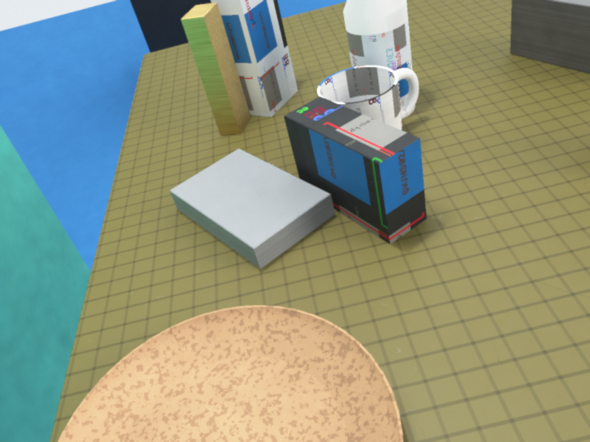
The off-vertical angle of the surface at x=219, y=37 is 0°.
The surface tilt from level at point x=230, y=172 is 0°.
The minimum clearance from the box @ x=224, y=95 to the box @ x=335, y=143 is 14 centimetres.
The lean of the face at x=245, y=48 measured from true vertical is 0°.
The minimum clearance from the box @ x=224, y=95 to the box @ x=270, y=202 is 7 centimetres.
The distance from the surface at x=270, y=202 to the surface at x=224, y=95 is 18 centimetres.
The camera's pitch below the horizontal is 38°.
